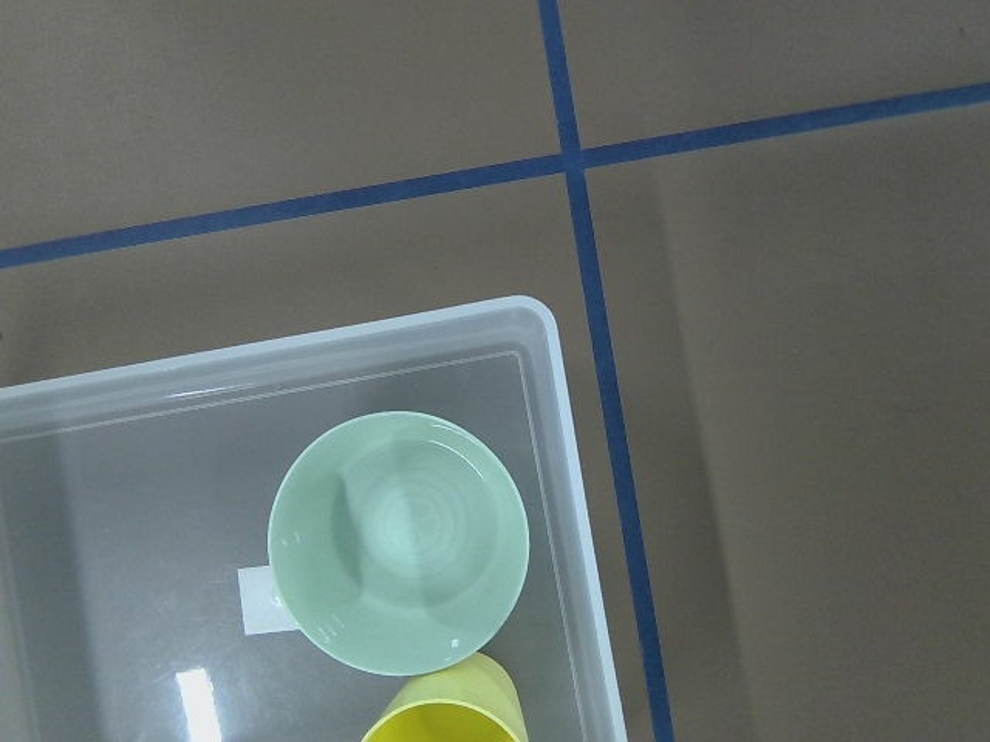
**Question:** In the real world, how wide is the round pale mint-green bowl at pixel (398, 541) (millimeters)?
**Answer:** 125

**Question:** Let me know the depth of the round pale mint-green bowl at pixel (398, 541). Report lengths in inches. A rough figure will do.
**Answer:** 15

